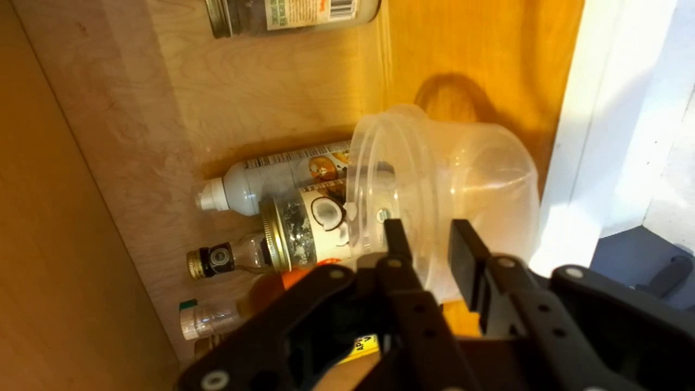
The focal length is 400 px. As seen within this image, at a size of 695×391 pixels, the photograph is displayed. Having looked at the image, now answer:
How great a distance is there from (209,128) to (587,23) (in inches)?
13.51

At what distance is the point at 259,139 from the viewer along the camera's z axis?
1.410 feet

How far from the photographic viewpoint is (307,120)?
1.428 ft

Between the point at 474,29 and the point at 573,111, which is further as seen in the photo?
the point at 474,29

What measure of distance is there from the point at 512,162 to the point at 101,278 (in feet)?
1.198

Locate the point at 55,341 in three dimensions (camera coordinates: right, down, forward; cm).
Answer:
(-20.4, 10.0, 27.6)

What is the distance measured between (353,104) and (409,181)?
0.892ft

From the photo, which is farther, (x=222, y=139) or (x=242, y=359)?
(x=222, y=139)

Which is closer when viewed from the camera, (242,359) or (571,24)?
(242,359)

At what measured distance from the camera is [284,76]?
1.328 ft

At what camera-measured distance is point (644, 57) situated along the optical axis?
0.591 feet

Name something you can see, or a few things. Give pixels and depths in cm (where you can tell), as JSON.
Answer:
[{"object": "clear bowl", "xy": [453, 183]}, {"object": "tan cupboard shelf", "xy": [175, 153], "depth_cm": 40.8}]

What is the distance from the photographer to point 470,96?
24.6 cm

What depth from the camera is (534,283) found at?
0.111 meters

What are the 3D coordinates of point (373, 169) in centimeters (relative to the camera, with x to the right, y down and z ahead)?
(1.2, -1.5, 21.8)

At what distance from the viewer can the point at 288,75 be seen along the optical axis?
0.405 m

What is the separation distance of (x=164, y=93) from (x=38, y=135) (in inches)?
4.23

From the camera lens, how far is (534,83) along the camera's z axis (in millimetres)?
193
